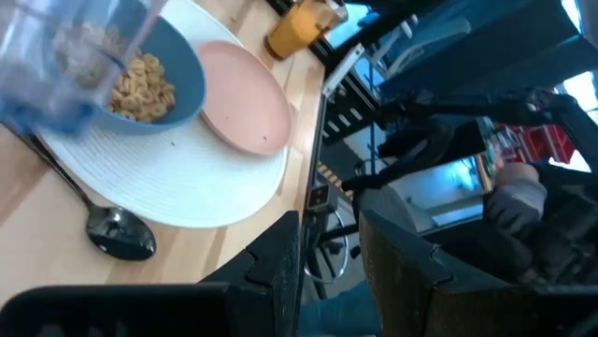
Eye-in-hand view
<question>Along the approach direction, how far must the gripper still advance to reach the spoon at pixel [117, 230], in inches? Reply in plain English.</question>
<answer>The axial distance from the jaws to the spoon at pixel [117, 230] is 5.8 in.</answer>
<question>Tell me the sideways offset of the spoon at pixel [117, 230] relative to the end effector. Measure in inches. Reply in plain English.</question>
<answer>The lateral move that lines the hand up with the spoon at pixel [117, 230] is 7.2 in to the left.</answer>
